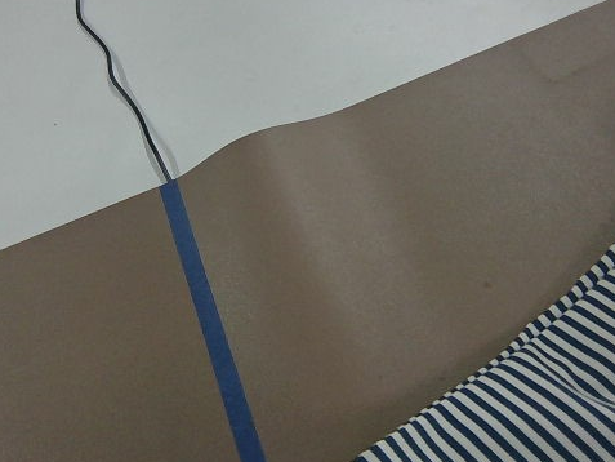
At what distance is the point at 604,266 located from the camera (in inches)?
10.02

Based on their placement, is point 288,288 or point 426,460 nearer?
point 426,460

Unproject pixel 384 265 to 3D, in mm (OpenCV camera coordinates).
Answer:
(35, 16, 276)

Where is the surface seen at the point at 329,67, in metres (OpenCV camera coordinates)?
(0.017, -0.127, 0.462)

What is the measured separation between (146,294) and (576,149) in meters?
0.217

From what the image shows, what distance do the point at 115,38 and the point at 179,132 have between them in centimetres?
12.5

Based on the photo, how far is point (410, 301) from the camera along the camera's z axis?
0.267 m

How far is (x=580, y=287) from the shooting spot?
252 mm

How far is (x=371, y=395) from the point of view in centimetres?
25.3

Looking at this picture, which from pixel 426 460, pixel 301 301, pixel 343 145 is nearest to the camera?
pixel 426 460

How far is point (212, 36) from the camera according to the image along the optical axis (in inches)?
19.45

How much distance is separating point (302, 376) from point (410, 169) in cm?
11.1

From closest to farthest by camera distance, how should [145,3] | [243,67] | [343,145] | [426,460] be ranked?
[426,460] → [343,145] → [243,67] → [145,3]

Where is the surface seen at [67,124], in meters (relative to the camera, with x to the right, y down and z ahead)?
(-0.193, -0.086, 0.478)

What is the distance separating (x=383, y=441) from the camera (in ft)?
0.744

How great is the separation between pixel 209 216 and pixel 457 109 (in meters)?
0.137

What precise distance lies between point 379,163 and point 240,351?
0.113 meters

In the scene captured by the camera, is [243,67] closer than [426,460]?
No

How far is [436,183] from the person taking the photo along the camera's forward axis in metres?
0.289

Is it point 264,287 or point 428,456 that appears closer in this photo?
point 428,456

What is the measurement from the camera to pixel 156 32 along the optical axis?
0.506m

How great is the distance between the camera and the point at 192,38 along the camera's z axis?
0.497m

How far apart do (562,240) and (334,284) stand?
0.340 feet
